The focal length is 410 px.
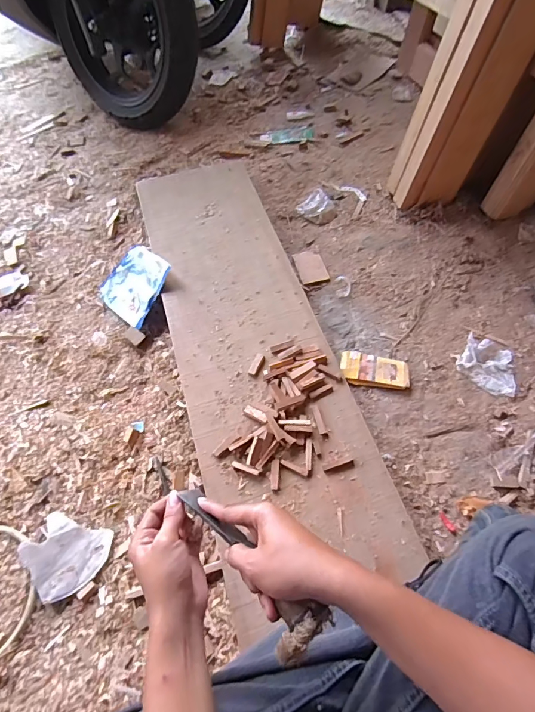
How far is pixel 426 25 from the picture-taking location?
114.4 centimetres

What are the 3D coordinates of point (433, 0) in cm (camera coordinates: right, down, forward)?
(36.9, -79.2, 90.4)

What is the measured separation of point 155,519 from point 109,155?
1.122 metres

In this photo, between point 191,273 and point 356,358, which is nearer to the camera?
point 356,358

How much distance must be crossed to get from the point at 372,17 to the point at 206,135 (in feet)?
2.519

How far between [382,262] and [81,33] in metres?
1.040

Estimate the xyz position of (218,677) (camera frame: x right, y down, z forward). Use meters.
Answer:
(-0.050, 0.333, 0.421)

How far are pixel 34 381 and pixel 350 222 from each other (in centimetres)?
77.5

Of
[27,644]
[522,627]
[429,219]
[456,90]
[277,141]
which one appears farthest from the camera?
[277,141]

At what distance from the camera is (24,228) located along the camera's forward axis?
40.98 inches

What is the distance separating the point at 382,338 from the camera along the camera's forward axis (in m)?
0.795

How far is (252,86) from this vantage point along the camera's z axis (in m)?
1.347

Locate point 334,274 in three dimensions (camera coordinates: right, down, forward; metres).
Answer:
(0.147, -0.180, 0.897)

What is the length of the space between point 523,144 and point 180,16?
0.869 metres

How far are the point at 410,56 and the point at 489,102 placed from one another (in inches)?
24.62

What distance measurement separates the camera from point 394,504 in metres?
0.609

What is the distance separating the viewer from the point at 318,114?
120.3cm

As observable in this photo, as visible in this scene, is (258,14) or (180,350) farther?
(258,14)

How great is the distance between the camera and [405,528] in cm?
58.8

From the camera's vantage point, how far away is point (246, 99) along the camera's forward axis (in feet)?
4.278

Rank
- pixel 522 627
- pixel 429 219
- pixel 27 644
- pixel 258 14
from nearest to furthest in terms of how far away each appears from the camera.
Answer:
1. pixel 522 627
2. pixel 27 644
3. pixel 429 219
4. pixel 258 14

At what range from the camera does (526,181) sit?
2.757 feet

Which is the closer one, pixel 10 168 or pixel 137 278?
pixel 137 278
